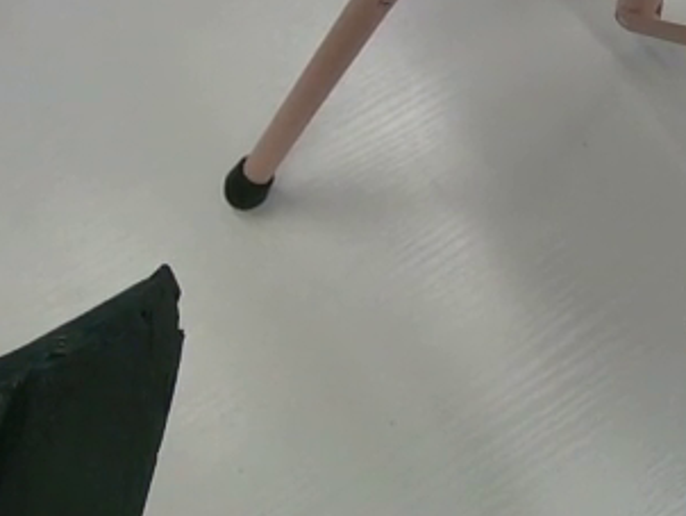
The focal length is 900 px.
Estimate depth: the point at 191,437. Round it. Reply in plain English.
Along the camera's viewing axis, the point at 191,437 is 41 centimetres out.
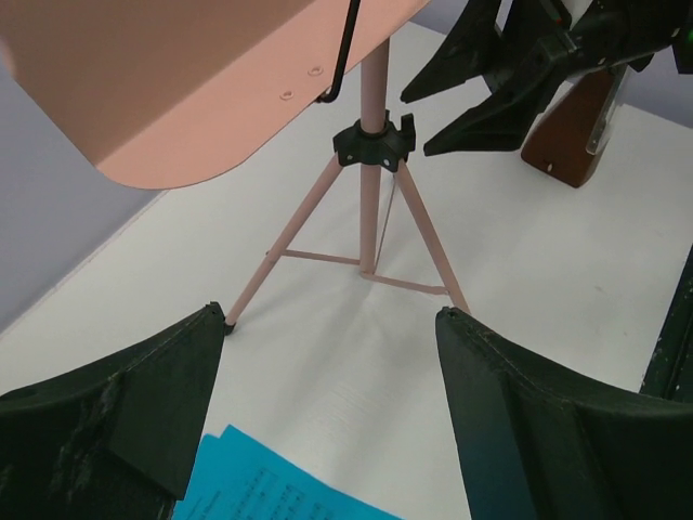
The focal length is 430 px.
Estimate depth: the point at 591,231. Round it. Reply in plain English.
Along the camera's viewing axis, the point at 591,231 is 62 centimetres out.
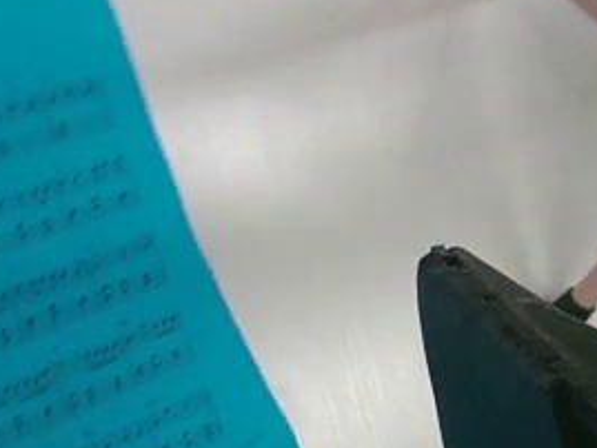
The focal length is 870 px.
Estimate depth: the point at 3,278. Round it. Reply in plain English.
Along the camera's viewing axis, the point at 3,278 is 35 centimetres out.
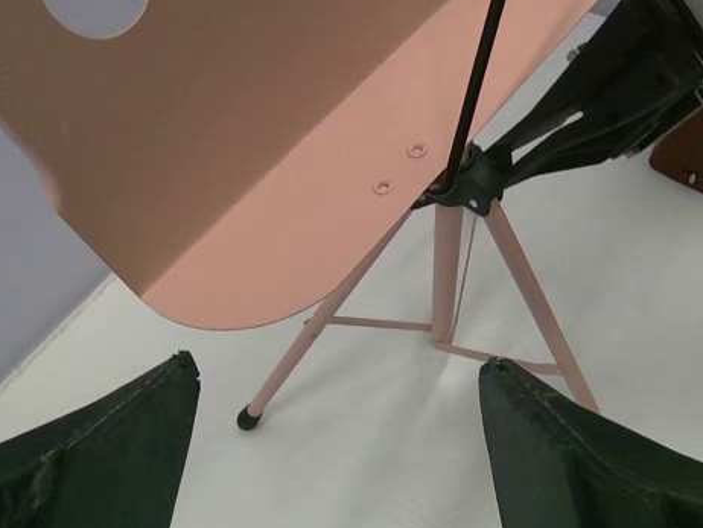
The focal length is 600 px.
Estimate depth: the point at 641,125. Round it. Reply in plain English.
Along the camera's viewing axis, the point at 641,125 is 34 centimetres out.
